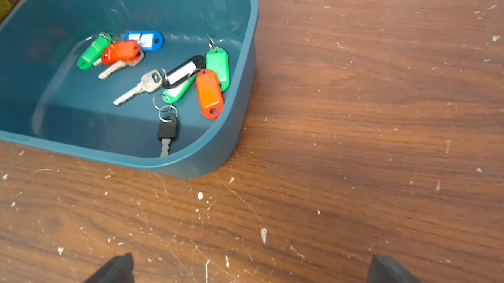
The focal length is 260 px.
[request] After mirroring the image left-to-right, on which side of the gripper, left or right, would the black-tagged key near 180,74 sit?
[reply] right
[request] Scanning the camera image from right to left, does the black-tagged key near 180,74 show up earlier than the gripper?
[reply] no
